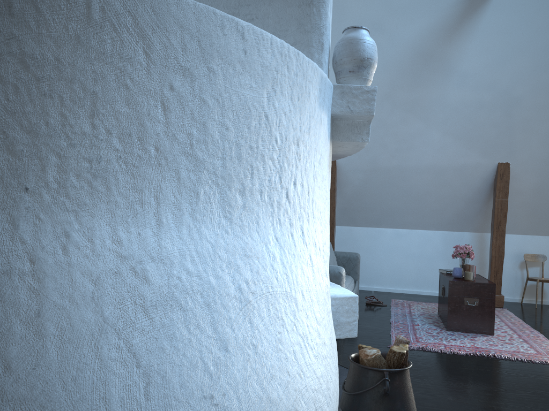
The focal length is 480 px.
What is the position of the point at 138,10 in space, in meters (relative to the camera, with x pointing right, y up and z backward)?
(-0.34, 0.49, -1.20)

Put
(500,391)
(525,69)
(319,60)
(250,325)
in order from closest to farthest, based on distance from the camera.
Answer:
(250,325), (319,60), (500,391), (525,69)

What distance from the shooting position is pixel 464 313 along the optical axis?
457 cm

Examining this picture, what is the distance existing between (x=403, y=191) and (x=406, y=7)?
2506mm

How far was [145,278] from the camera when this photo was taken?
1.11 m

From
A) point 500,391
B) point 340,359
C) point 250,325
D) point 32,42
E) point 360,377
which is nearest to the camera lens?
point 32,42

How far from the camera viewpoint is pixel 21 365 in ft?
2.97

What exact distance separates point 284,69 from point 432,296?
598cm

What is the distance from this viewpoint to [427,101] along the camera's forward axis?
19.0 ft

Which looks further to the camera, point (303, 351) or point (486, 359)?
point (486, 359)

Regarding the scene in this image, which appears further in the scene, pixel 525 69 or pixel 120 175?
pixel 525 69

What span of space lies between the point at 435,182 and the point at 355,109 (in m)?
4.80

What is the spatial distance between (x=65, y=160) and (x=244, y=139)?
51 centimetres

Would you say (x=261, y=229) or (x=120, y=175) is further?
(x=261, y=229)

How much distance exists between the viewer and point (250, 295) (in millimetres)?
1296

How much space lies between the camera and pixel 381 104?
5929 millimetres

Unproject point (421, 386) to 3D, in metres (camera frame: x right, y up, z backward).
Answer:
(0.92, -1.13, -2.97)

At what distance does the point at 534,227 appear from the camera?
259 inches

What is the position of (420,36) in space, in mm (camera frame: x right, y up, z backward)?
(1632, 1896, -5329)

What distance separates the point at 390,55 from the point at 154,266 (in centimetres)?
505

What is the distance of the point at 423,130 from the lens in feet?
19.8

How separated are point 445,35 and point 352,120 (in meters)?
3.79

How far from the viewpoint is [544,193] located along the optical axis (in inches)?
245
